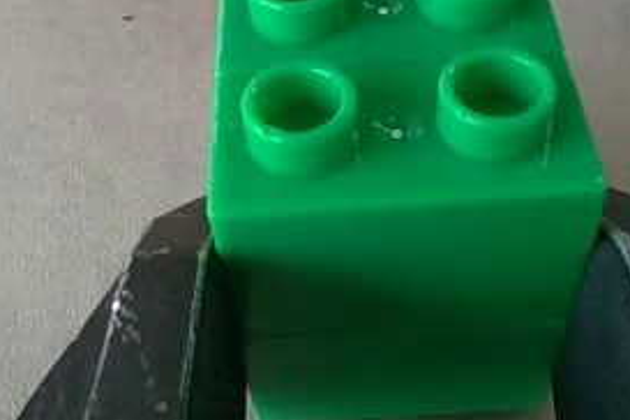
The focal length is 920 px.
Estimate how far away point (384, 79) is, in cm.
8.5
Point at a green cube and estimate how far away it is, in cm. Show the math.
Position in the image: (407, 178)
Edges: (209, 187), (601, 166)
Apparent size = sqrt((601 - 209)^2 + (187 - 166)^2) = 393 px
True size ≈ 3.3 cm
Distance from the camera = focal length * true size / apparent size = 920 * 3.3 / 393 = 7.7 cm
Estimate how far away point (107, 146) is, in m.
0.130
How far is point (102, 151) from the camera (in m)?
0.130
